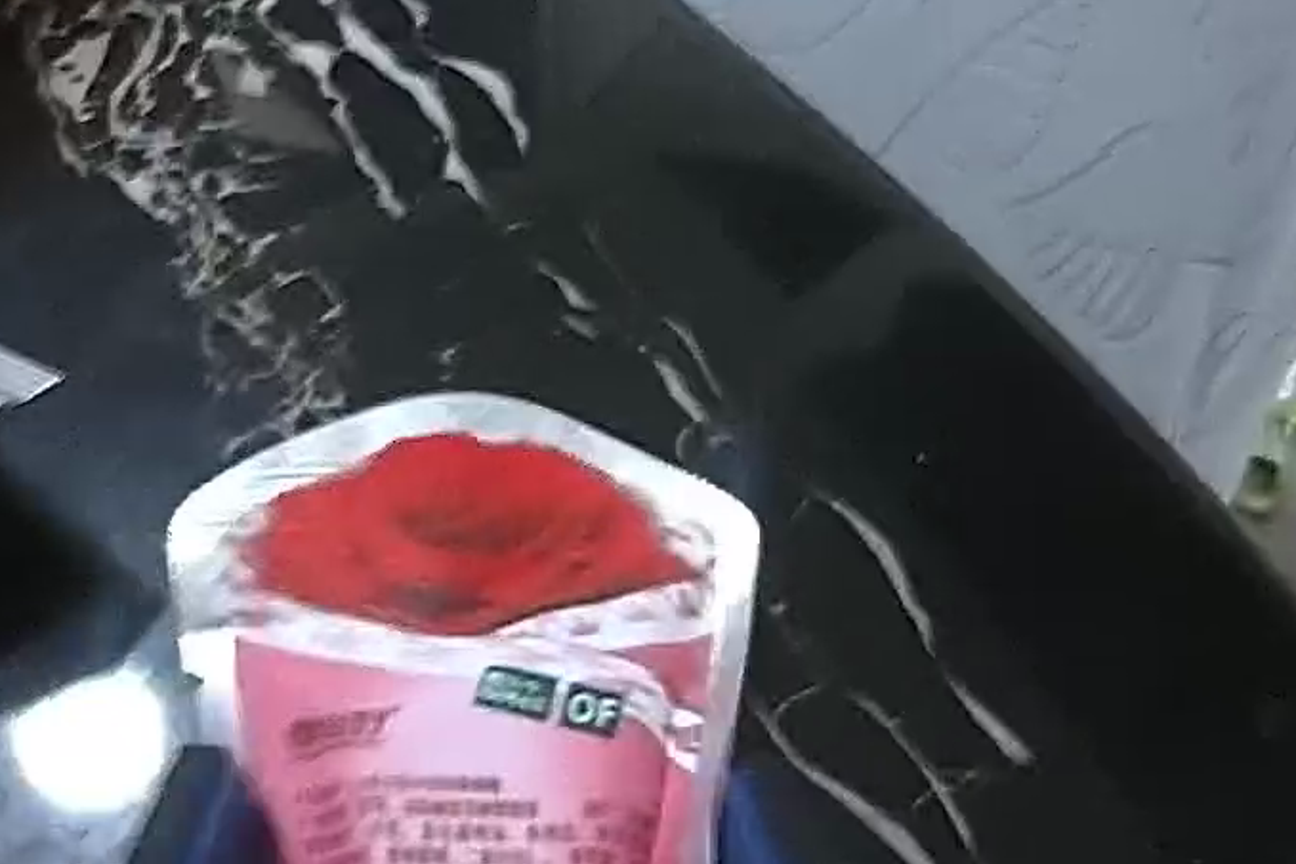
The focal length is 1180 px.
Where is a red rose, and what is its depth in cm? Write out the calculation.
Position in the image: (449, 534)
Opposite edges: (258, 583), (623, 488)
Size in the image = sqrt((623 - 258)**2 + (583 - 488)**2) = 377 px
True size ~ 4.5 cm
Distance = focal length * true size / size in the image = 1180 * 4.5 / 377 = 14.1 cm
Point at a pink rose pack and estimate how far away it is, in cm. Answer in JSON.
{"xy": [460, 630], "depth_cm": 12.6}
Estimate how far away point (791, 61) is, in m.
0.566
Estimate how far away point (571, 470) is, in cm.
14.4
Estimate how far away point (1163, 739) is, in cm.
13.3
